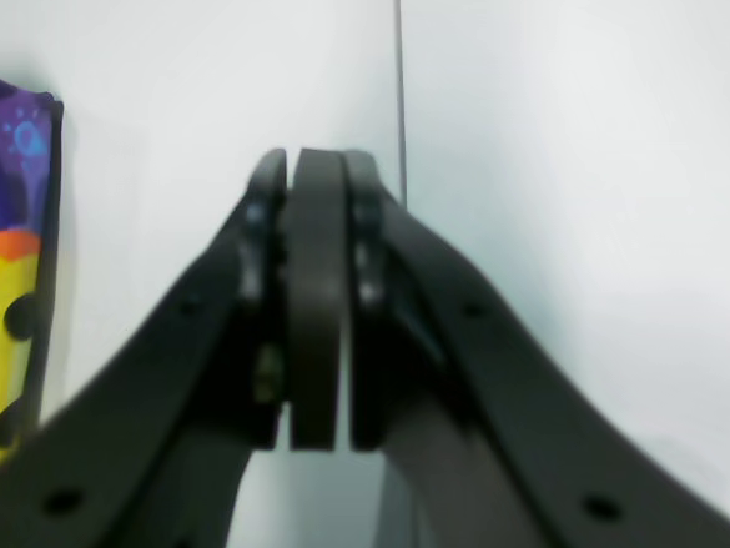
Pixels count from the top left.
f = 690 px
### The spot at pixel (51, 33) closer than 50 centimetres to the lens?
Yes

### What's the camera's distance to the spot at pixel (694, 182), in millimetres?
169 millimetres

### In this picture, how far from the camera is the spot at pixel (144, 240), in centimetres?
21.0 centimetres

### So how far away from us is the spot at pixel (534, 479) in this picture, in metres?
0.062 metres

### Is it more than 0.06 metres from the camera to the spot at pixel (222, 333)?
Yes

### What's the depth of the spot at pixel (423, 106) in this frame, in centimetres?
18.6 centimetres

